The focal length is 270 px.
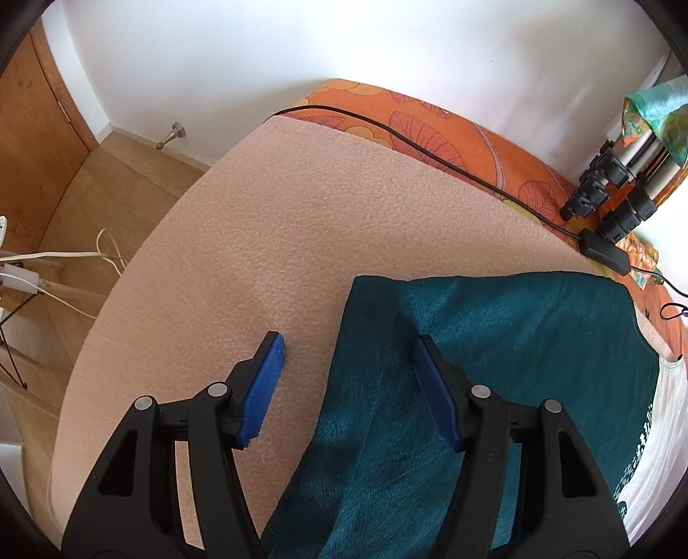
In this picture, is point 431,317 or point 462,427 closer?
point 462,427

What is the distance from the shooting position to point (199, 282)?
0.441 feet

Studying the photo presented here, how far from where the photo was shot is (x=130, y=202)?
1.973ft

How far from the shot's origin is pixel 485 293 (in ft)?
0.40

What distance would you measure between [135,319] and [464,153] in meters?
0.27

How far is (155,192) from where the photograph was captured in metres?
0.61

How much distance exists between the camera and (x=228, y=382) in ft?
0.26

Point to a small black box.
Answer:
(605, 254)

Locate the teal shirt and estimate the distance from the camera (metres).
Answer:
(495, 366), 0.113 metres

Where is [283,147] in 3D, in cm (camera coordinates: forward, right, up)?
(17.8, -4.6, 9.1)

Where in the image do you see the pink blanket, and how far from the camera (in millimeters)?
[267,241], 145 millimeters

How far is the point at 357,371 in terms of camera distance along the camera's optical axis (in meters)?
0.11

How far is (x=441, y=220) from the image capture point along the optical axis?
6.10 inches

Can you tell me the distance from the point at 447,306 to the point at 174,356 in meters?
0.14

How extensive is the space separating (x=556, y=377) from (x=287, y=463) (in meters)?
0.15

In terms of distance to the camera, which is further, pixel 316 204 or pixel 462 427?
pixel 316 204

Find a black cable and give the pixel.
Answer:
[436, 157]

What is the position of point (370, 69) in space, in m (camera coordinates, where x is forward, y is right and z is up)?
(0.218, 0.026, 0.210)

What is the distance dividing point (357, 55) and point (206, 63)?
27.3 centimetres

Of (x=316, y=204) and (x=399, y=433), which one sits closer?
(x=399, y=433)

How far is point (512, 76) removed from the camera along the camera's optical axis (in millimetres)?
148
